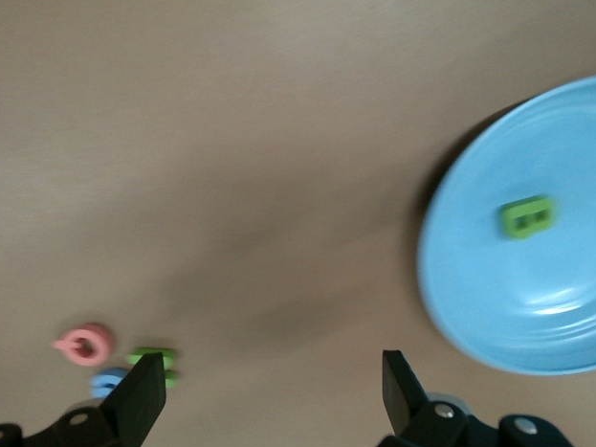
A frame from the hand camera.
<question>Can you tell if the point at (x=181, y=330) is more than 200 millimetres away from the camera? Answer yes or no.</question>
<answer>Yes</answer>
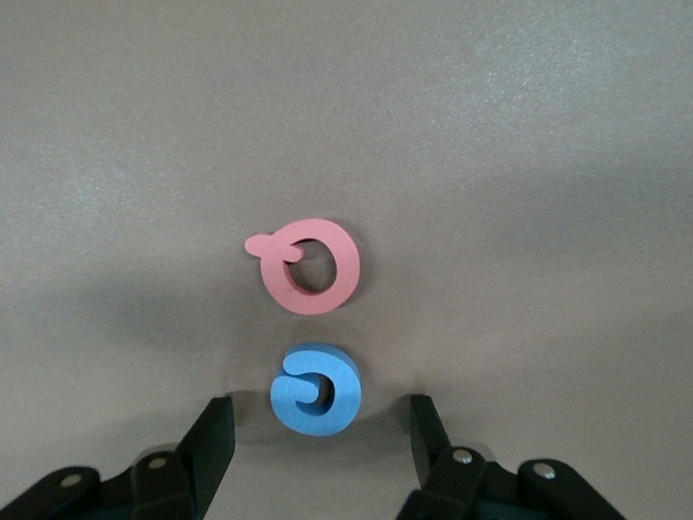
<question>Can you tell if the point at (x=459, y=148) is more than 350 millimetres away from the camera? Answer yes or no.</question>
<answer>No</answer>
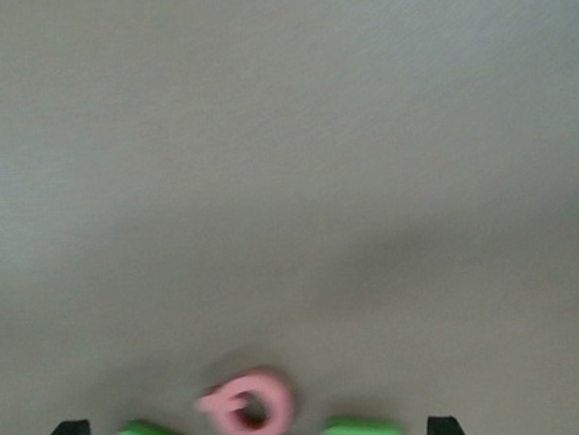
<question>Can you tell if the point at (x=266, y=30) is more than 100 millimetres away from the camera? Answer yes or no.</question>
<answer>Yes</answer>
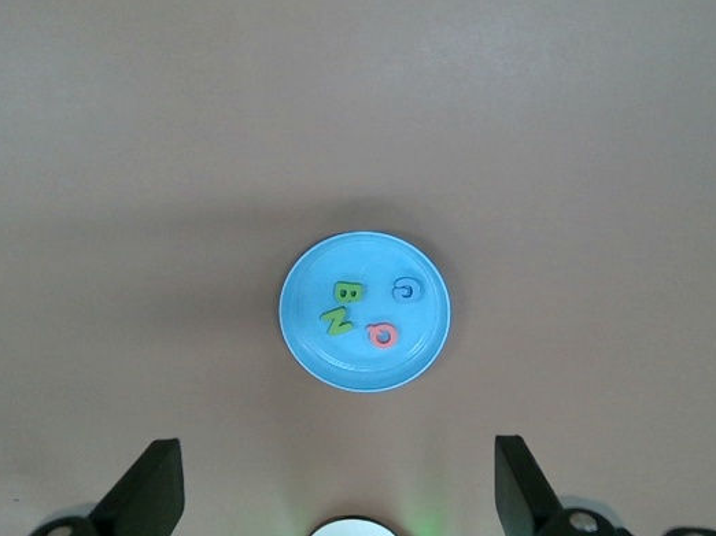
<question>Can you tell if the point at (x=280, y=270) is more than 300 millimetres away from the camera? Answer yes or no.</question>
<answer>Yes</answer>
